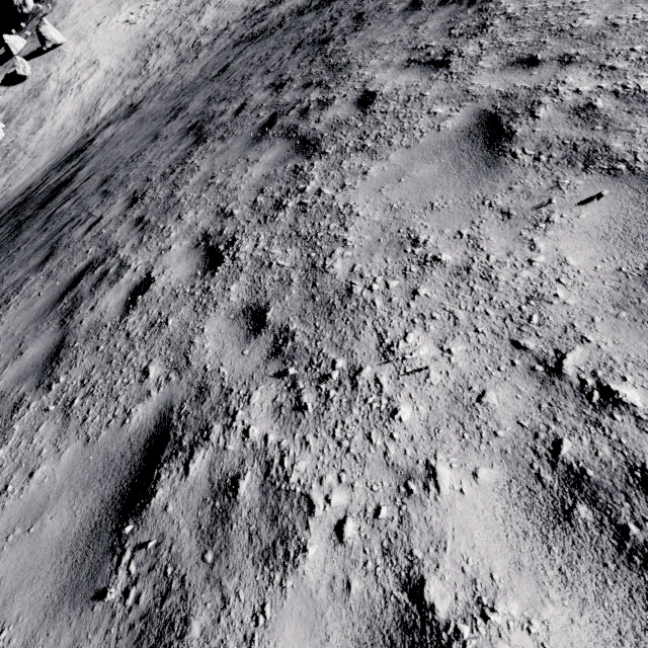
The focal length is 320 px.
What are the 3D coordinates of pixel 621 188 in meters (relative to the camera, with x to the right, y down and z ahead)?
(2.04, -0.93, 2.22)

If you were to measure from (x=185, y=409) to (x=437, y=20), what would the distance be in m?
7.24

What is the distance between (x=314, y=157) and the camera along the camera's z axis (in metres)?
4.23

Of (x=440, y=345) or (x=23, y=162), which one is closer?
(x=440, y=345)

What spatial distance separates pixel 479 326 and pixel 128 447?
2632 millimetres

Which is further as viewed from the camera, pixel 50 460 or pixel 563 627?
pixel 50 460

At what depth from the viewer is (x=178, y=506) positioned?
199 centimetres

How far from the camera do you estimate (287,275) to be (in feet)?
9.73

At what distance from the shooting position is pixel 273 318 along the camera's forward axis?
268cm

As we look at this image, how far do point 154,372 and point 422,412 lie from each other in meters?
2.29

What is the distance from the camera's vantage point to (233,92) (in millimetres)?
9164

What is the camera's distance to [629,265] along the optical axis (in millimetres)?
1904

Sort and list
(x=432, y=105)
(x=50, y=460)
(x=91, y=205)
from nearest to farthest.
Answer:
(x=50, y=460), (x=432, y=105), (x=91, y=205)

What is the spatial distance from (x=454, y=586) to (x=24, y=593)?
256 cm

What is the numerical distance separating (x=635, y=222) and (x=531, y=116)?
1.59m

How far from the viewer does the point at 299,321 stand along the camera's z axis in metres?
2.55

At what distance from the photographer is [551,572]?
50.8 inches

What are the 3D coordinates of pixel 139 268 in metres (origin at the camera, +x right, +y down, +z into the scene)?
(-2.43, -0.73, 4.27)

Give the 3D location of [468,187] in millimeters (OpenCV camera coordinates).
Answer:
(1225, -1156, 2750)

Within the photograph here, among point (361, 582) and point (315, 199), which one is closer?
point (361, 582)

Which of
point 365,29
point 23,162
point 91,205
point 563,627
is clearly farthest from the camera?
point 23,162

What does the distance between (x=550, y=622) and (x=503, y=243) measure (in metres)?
2.05

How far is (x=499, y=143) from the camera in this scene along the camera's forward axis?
2.94 m
